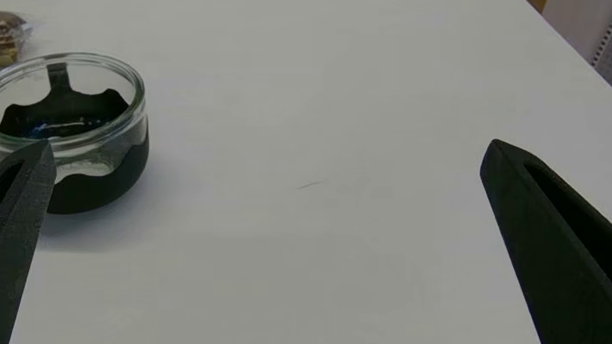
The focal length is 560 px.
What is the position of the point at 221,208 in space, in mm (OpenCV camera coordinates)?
(-47, 20, 307)

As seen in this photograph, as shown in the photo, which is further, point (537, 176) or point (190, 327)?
point (190, 327)

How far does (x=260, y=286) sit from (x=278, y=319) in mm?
21

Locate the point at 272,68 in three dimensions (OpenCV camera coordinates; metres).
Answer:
(-0.027, -0.079, 0.432)

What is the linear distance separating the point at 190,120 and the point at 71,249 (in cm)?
13.0

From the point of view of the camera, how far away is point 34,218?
106 mm

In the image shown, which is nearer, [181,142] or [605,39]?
[181,142]

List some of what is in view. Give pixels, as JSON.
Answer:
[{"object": "glass cup", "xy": [60, 127]}]

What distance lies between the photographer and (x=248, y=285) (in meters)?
0.269

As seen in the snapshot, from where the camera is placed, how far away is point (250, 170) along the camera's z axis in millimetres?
336

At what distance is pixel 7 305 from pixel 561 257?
101 mm

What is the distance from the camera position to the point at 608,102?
453mm

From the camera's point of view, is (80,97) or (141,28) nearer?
(80,97)

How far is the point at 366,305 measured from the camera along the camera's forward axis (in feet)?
0.891

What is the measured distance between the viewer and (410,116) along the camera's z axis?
0.404 m

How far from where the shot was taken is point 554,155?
15.42 inches

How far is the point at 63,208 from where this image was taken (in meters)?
0.271

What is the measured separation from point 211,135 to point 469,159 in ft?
0.531
